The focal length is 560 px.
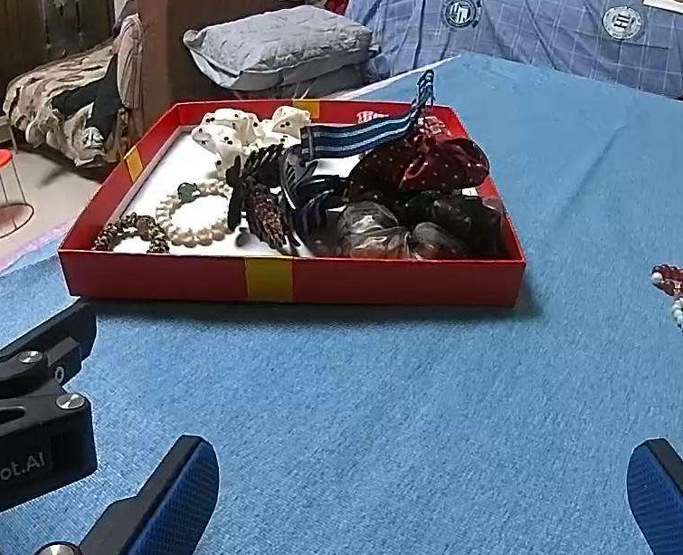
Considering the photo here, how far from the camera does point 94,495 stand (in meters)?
0.196

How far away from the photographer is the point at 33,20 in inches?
117.20

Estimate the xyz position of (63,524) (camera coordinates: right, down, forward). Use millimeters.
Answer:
(-113, 95, 184)

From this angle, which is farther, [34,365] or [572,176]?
[572,176]

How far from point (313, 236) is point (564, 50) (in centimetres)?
162.9

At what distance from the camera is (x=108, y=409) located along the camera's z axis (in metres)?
0.235

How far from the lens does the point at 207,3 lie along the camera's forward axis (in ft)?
5.652

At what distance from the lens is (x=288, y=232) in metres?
0.322

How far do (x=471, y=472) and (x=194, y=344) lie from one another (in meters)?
0.149

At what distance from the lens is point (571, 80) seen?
0.731 metres

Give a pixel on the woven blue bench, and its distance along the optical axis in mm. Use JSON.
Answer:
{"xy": [433, 478], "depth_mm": 204}

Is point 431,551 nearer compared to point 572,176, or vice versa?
point 431,551

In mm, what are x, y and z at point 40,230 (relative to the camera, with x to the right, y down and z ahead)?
(-1255, -194, 2050)

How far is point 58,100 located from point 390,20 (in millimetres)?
1549

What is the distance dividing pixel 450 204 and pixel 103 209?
229mm

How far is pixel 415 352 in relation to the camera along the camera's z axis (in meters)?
0.266

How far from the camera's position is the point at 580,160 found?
1.546 ft

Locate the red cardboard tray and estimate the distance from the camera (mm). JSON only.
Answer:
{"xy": [289, 283], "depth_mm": 290}

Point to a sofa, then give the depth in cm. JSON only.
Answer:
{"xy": [524, 21], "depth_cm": 166.0}

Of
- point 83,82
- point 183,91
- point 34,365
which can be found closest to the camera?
point 34,365
